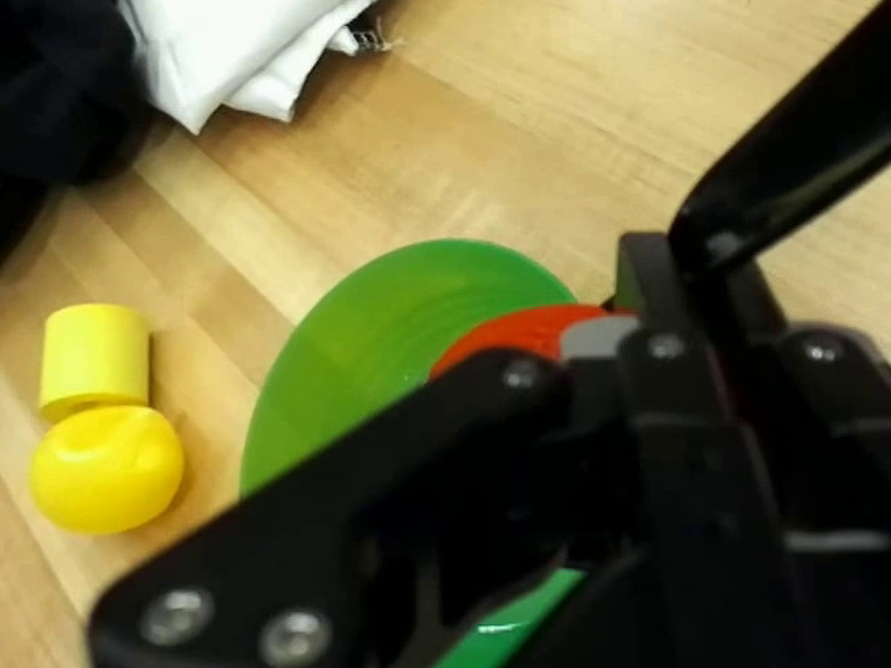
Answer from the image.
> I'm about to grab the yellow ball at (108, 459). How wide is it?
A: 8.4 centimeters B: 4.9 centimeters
B: 4.9 centimeters
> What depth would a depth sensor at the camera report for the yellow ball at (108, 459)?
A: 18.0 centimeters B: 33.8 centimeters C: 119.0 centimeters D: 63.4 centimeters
B: 33.8 centimeters
